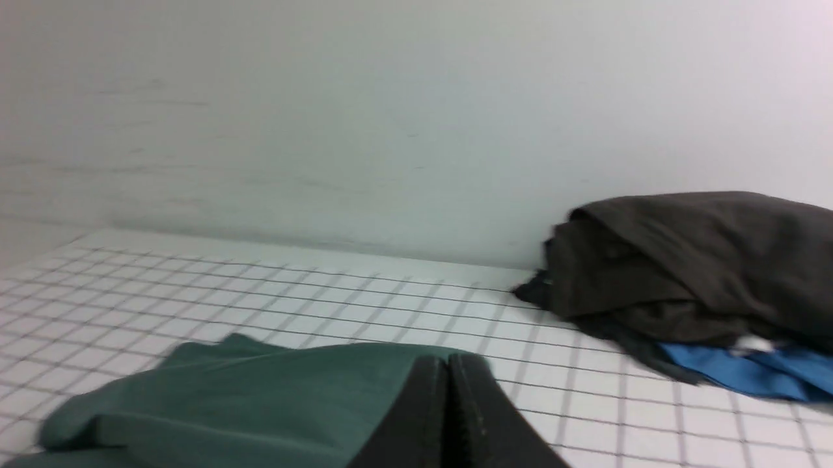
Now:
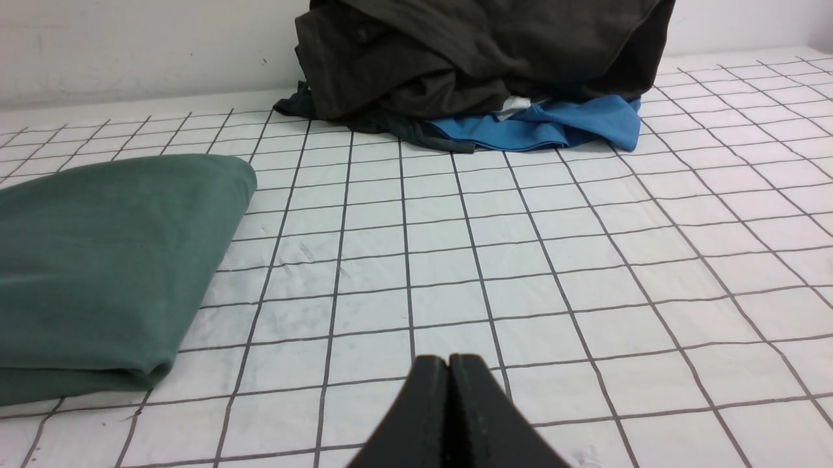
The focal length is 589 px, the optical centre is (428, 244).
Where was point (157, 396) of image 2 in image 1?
out of view
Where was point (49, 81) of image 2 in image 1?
[341, 229]
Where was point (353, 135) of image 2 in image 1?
[580, 336]
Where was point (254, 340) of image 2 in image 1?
out of view
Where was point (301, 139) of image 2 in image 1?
[531, 329]
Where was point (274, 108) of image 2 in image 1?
[513, 291]
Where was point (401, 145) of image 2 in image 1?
[626, 359]
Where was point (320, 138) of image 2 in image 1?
[549, 332]
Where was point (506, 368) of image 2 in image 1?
out of view
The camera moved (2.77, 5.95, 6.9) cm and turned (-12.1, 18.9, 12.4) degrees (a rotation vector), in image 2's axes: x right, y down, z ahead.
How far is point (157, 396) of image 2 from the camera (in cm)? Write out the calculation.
Match in image 1: out of view, so can't triangulate
Depth ≈ 32.3 cm
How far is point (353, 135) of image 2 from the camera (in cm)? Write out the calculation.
Match in image 1: (580, 336)
Lens distortion: small
With the camera's turn undone = (580, 336) rotated by (12.1, -18.9, -12.4) degrees = (385, 197)
Shift in y = 197 − 135 = 62 px
Pixels from centre = 197 − 244 = -47 px
Depth = (focal length × move down − pixels from centre × move ahead) ÷ shift = (589 × 5.95 − (-47) × 6.9) ÷ 62 = (3504.55 − (-324.3)) ÷ 62 = 3828.85 ÷ 62 = 61.8 cm
